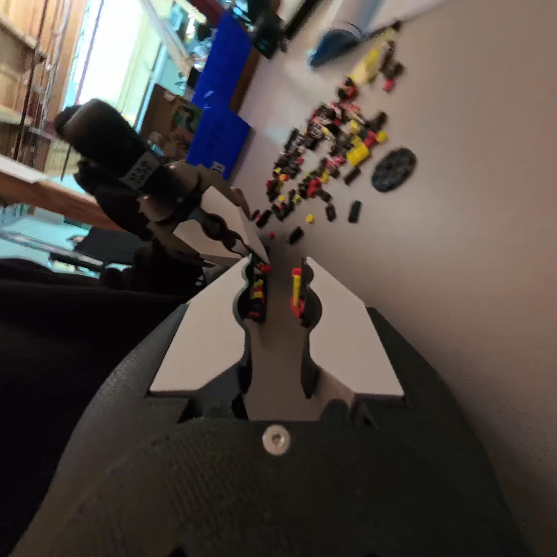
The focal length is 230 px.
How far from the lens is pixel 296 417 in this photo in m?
0.18

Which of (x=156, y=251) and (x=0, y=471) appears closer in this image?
(x=0, y=471)

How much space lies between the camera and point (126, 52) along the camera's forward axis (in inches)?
176.19

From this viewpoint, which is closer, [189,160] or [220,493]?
[220,493]

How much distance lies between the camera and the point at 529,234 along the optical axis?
102 mm

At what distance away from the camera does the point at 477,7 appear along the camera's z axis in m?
0.15

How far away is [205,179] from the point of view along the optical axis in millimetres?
243

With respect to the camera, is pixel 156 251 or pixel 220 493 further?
pixel 156 251

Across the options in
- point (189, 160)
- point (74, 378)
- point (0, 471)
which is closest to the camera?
point (0, 471)

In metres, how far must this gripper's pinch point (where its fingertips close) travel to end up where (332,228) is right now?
0.08

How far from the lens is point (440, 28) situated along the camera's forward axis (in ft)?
0.57

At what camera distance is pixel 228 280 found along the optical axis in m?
0.11

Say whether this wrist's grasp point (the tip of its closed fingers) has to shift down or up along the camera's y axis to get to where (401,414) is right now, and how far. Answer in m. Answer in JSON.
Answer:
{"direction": "down", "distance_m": 0.048}

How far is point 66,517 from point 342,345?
72 mm

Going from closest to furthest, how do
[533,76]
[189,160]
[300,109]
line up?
[533,76] < [300,109] < [189,160]

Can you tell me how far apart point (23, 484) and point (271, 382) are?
19.8 cm

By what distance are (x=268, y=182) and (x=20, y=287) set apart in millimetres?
334

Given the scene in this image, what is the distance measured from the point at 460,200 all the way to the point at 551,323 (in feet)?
0.24

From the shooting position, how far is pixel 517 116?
0.387 ft

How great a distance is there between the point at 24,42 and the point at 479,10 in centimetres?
652.0

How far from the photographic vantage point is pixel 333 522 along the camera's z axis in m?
0.04

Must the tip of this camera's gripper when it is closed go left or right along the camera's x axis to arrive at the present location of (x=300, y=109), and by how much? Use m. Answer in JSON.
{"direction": "right", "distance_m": 0.033}

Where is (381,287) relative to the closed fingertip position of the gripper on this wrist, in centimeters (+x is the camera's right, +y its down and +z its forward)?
(6.7, 2.1, 0.0)

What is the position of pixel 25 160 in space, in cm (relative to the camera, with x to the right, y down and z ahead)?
(-451.7, -210.9, 418.0)

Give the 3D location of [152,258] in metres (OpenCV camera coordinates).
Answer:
(-0.201, -0.031, 0.372)

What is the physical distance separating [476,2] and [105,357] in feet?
1.47

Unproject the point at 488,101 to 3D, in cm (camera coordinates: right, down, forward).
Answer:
(11.8, -10.0, 13.2)
